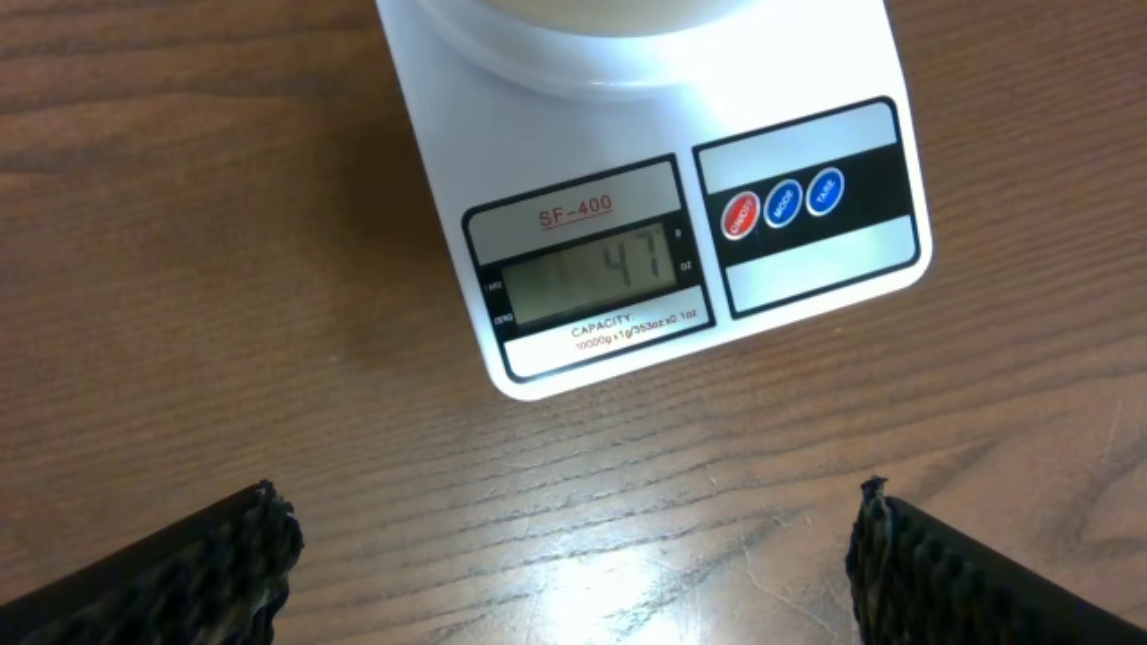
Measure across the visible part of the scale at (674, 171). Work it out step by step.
Actual size ≈ 14.7 cm
Edge pixels: (438, 205), (901, 70)
Size in pixels = √((901 - 438)² + (205 - 70)²) = 482 px
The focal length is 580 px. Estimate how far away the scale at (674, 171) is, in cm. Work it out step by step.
Depth = focal length × actual size / size in pixels = 580 × 14.7 / 482 = 17.7 cm
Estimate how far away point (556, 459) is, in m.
0.195
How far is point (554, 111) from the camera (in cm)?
17.0
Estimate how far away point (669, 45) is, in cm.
16.6
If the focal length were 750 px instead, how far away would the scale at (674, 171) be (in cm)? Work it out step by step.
Depth = focal length × actual size / size in pixels = 750 × 14.7 / 482 = 22.9 cm
